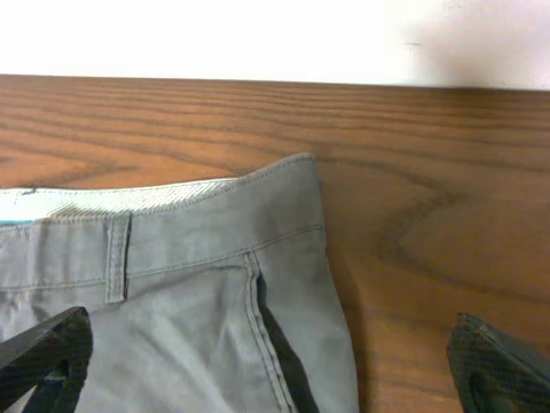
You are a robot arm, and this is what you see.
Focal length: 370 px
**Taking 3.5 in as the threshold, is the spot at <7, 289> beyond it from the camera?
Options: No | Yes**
Yes

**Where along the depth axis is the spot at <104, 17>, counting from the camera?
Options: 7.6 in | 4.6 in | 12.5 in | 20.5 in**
7.6 in

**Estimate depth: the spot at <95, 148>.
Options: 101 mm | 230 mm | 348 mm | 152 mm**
230 mm

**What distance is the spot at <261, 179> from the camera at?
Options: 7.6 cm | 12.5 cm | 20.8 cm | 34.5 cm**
20.8 cm

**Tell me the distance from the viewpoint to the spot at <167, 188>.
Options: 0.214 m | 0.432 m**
0.214 m

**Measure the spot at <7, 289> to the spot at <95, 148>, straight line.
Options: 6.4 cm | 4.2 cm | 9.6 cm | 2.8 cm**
9.6 cm

